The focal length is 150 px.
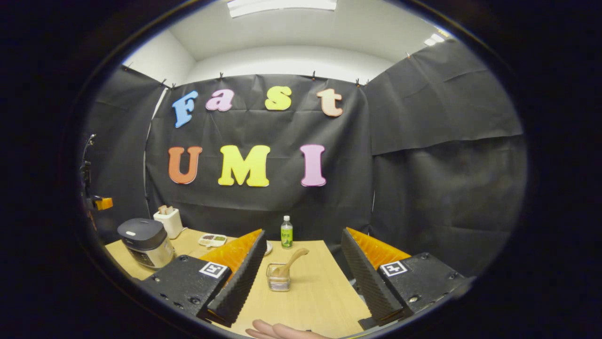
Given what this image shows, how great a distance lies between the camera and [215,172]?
90.0cm

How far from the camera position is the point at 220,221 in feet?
2.876

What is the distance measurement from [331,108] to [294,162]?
532mm

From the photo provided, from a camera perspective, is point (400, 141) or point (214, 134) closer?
point (400, 141)

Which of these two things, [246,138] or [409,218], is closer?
[409,218]

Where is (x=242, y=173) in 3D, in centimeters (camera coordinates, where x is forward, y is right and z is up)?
(93.1, -36.9, -0.2)

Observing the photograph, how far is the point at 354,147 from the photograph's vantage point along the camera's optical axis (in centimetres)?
98.2

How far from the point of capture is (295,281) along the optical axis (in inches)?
16.39

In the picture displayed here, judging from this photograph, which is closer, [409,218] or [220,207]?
[409,218]

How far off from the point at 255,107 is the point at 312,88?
476 millimetres

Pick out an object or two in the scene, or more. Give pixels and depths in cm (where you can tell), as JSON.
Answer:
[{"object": "wire chopstick holder", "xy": [277, 281]}, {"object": "cooker", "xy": [146, 242]}, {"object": "wooden spoon", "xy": [293, 260], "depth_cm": 39.7}]

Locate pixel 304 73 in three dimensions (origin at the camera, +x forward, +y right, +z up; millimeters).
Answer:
(1027, 42, 964)

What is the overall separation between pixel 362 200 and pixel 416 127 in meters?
0.640

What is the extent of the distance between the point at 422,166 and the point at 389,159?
10.50 inches

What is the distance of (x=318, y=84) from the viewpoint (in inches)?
39.90

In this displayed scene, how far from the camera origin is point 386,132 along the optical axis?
2.692 feet

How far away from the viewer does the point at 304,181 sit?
3.065 ft

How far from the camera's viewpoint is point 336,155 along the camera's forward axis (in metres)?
0.971
